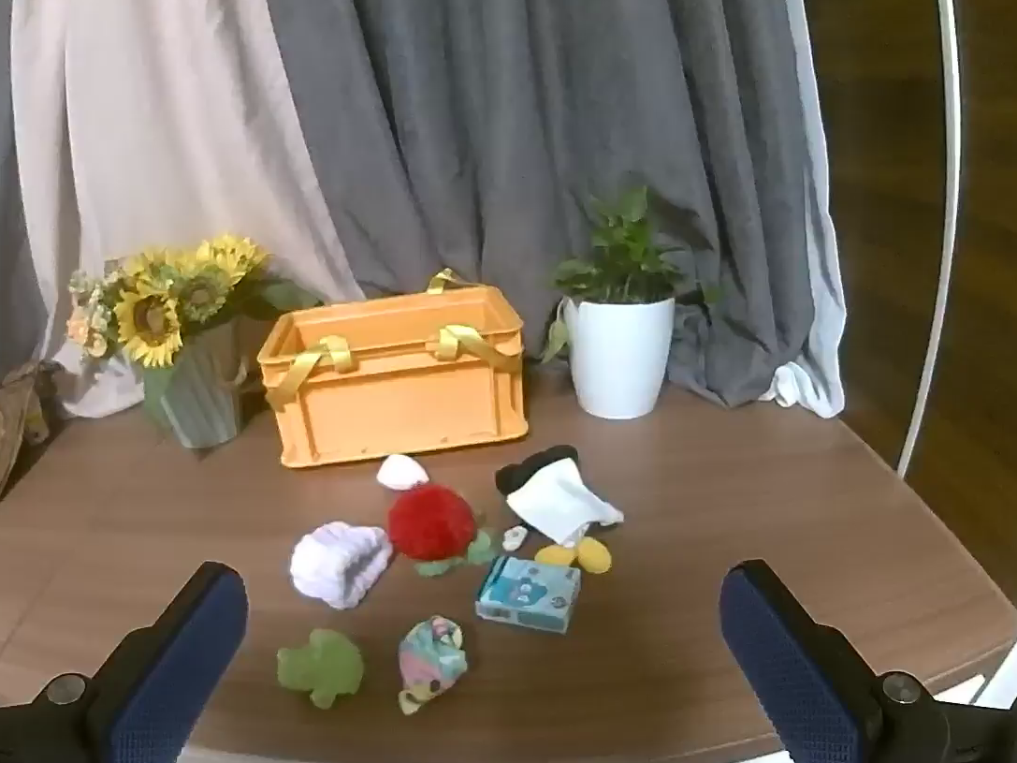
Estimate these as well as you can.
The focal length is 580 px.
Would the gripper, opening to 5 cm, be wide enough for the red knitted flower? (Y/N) N.
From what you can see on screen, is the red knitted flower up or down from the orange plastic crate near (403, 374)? Down.
